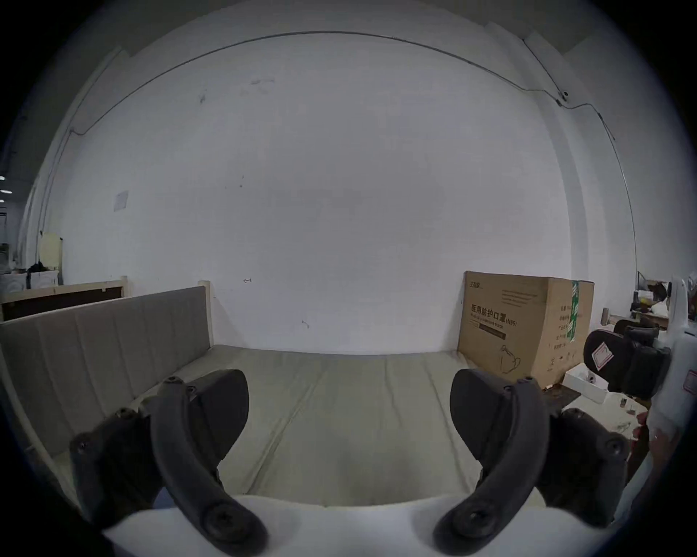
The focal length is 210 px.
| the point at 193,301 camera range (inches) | 34.5 |
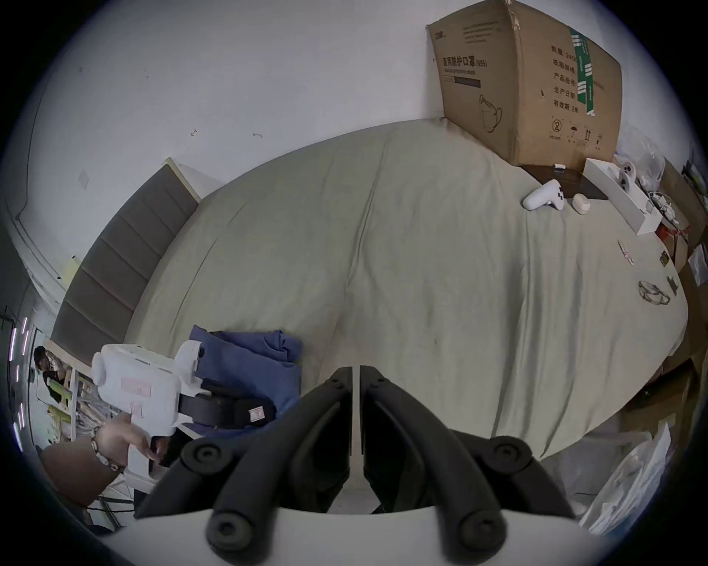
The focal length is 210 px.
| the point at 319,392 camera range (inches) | 3.3 |
